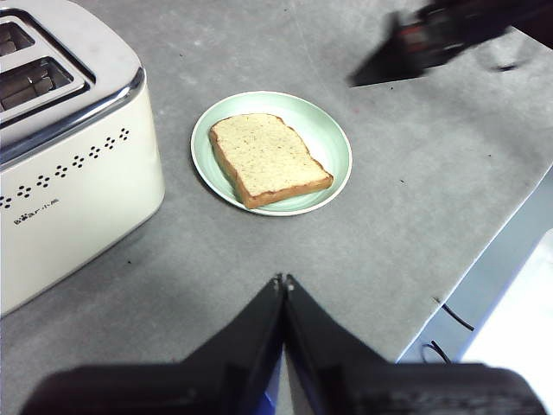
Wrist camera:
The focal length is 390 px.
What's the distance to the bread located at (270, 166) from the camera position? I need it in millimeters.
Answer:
475 millimeters
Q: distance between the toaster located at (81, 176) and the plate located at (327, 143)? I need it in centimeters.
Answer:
31.9 centimeters
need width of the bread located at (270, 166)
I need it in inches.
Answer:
4.3 inches
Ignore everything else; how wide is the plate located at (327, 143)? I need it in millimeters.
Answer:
200 millimeters
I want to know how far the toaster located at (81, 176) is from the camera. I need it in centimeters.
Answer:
29.7 centimeters
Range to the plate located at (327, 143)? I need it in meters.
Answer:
0.528 meters
